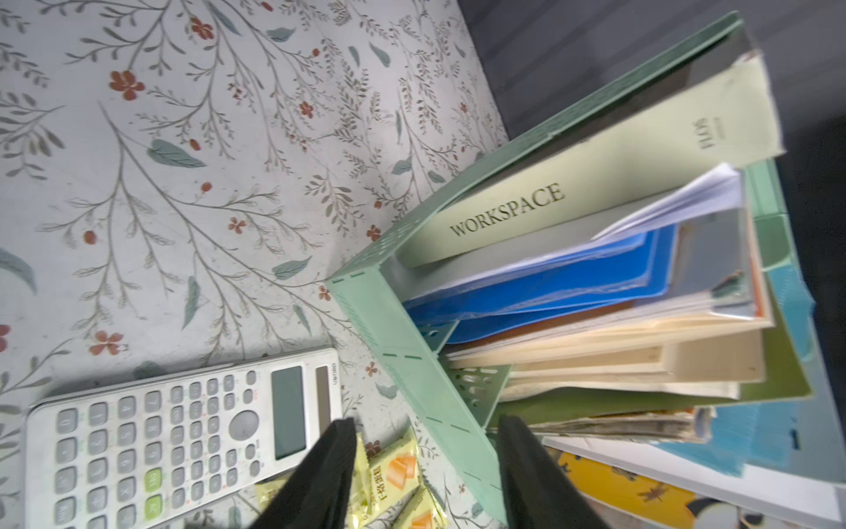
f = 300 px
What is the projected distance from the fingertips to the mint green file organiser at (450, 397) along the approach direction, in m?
0.109 m
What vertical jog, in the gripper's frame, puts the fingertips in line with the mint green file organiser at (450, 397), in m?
Down: 0.114 m
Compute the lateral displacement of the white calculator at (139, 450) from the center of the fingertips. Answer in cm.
Left: 16.7 cm
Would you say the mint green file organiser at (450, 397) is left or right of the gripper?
Right
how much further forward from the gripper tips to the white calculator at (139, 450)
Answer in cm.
4.7 cm
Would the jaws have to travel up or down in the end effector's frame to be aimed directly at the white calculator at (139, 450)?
Down
